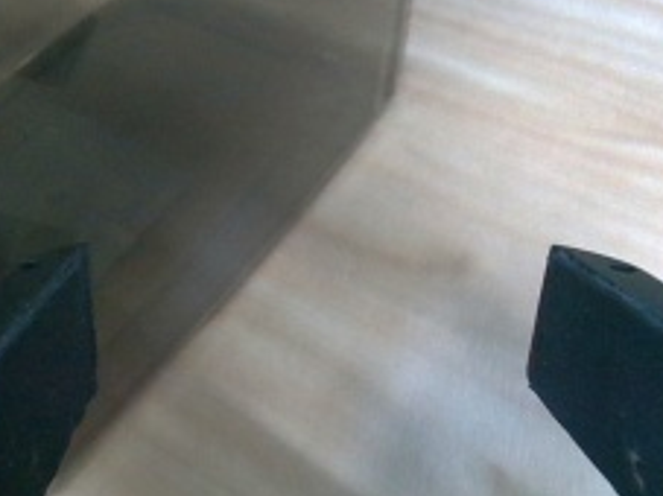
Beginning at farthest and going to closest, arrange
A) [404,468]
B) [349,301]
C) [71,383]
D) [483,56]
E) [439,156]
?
[483,56], [439,156], [349,301], [404,468], [71,383]

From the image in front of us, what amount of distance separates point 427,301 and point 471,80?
0.253 ft

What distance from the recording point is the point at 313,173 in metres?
0.177

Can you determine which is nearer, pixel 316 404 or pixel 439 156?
pixel 316 404

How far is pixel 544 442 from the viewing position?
132mm

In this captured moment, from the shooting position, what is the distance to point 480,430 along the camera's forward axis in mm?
134

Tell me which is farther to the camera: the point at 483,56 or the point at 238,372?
the point at 483,56

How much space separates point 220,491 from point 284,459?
0.015 meters

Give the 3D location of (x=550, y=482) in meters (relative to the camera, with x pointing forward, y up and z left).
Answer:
(0.128, -0.046, -0.042)

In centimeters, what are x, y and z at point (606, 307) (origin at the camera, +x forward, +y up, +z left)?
(9.0, -0.8, -3.6)

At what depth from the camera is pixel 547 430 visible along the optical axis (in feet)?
0.439

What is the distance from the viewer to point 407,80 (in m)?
0.196

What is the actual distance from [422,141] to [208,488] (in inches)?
4.23

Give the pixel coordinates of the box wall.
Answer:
[13, 97]

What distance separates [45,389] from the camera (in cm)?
7.5

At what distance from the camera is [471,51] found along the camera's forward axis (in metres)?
0.202

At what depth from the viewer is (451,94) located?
7.52 inches
